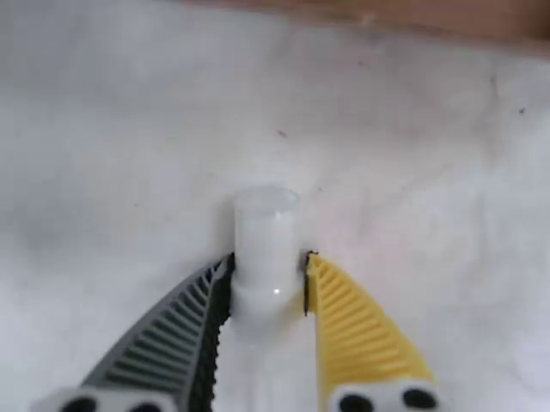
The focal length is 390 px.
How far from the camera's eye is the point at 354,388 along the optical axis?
77 mm

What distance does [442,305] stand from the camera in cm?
14.9

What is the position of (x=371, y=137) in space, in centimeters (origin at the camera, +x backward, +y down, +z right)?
(-13.2, -2.3, 3.2)

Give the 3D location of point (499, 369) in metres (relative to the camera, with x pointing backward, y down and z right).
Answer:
(-0.159, 0.067, 0.091)

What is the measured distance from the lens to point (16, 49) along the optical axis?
12.8 centimetres

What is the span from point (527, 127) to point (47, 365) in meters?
0.21

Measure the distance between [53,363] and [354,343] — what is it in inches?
5.70

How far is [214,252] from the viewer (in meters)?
0.15

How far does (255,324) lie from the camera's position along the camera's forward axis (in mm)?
123

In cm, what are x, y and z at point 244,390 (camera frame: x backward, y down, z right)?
(-16.7, 7.9, -1.4)

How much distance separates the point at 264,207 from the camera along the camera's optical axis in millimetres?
114

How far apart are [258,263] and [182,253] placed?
46mm

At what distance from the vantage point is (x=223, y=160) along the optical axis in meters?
0.14

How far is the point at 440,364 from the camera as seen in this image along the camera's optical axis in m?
0.16

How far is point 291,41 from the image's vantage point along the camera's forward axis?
12.4 centimetres

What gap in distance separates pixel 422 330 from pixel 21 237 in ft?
0.53

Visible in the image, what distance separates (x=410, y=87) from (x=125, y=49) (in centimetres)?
9.3

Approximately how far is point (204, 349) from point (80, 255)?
0.08m

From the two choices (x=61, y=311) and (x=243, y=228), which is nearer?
(x=243, y=228)
